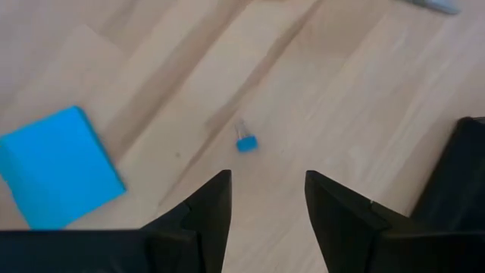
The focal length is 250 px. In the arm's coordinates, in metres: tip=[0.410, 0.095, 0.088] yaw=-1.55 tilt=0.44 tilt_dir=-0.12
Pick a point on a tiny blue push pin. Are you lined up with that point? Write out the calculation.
Tiny blue push pin: pixel (246, 142)
Where the gripper would land: (248, 168)
Offset right in the image ≈ -0.002 m
Offset up in the image ≈ 0.022 m
Image right, in the arm's axes = (cos(yaw), sin(yaw)) = (cos(-1.55), sin(-1.55)) = (0.021, -1.000)
Image up, in the arm's axes = (-sin(yaw), cos(yaw)) = (1.000, 0.021)
Move = offset right · image right + offset up · image up = -0.002 · (0.021, -1.000) + 0.022 · (1.000, 0.021) = (0.022, 0.002) m
New position = tip + move = (0.410, 0.095) + (0.022, 0.002) = (0.432, 0.097) m
Distance to move = √(0.022² + 0.002²) = 0.022 m
Lined up (within 0.02 m)? 0.022 ≥ 0.02, so no
